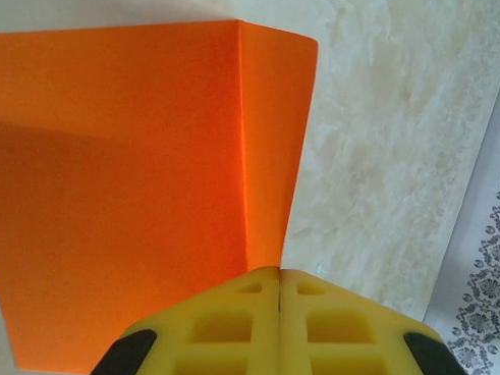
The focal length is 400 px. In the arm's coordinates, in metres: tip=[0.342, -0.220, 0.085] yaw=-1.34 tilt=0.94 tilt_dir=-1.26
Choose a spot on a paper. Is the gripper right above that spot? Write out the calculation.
Paper: at (110, 201)
Where the gripper would land: (128, 207)
Error right in the image: about -0.004 m
Error up in the image: about 0.004 m
Image right, in the arm's axes = (cos(yaw), sin(yaw)) = (cos(-1.34), sin(-1.34)) = (0.229, -0.973)
Image up, in the arm's axes = (-sin(yaw), cos(yaw)) = (0.973, 0.229)
Move = error right * image right + error up * image up = -0.004 * (0.229, -0.973) + 0.004 * (0.973, 0.229) = (0.003, 0.005) m
Goal = tip + move = (0.342, -0.220) + (0.003, 0.005) = (0.345, -0.215) m
Distance to move = sqrt(0.003^2 + 0.005^2) = 0.006 m
Lined up (within 0.02 m)? 0.006 < 0.02, so yes
